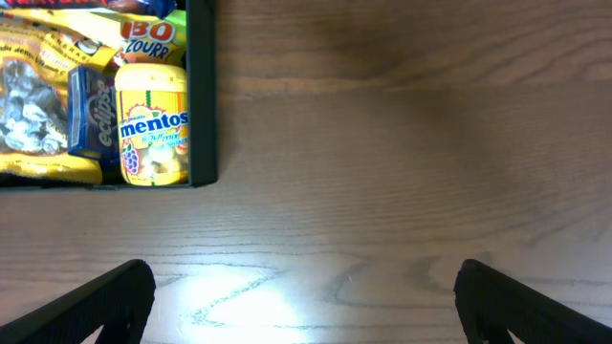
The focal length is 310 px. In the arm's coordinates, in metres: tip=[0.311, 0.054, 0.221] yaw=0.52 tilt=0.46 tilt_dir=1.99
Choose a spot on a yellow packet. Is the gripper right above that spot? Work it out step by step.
Yellow packet: pixel (43, 52)
Where the gripper would land: (294, 210)
Gap right in the picture ≈ -0.209 m
Gap up in the picture ≈ 0.138 m
Picture right, in the arm's axes = (cos(yaw), sin(yaw)) = (cos(0.52), sin(0.52)) = (0.868, 0.497)
Picture up, in the arm's axes = (-sin(yaw), cos(yaw)) = (-0.497, 0.868)
Move = gap right × picture right + gap up × picture up = -0.209 × (0.868, 0.497) + 0.138 × (-0.497, 0.868) = (-0.250, 0.016) m
Goal = tip + move = (0.311, 0.054) + (-0.250, 0.016) = (0.061, 0.070) m
Distance to move = √((-0.250)² + 0.016²) = 0.251 m
Lined up (within 0.02 m)? 0.251 ≥ 0.02, so no
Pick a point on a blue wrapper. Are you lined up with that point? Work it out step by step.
Blue wrapper: pixel (92, 103)
Where the gripper would land: (294, 210)
Gap right in the picture ≈ -0.171 m
Gap up in the picture ≈ 0.097 m
Picture right, in the arm's axes = (cos(yaw), sin(yaw)) = (cos(0.52), sin(0.52)) = (0.868, 0.497)
Picture up, in the arm's axes = (-sin(yaw), cos(yaw)) = (-0.497, 0.868)
Move = gap right × picture right + gap up × picture up = -0.171 × (0.868, 0.497) + 0.097 × (-0.497, 0.868) = (-0.197, -0.001) m
Goal = tip + move = (0.311, 0.054) + (-0.197, -0.001) = (0.114, 0.053) m
Distance to move = √((-0.197)² + (-0.001)²) = 0.197 m
Lined up (within 0.02 m)? 0.197 ≥ 0.02, so no
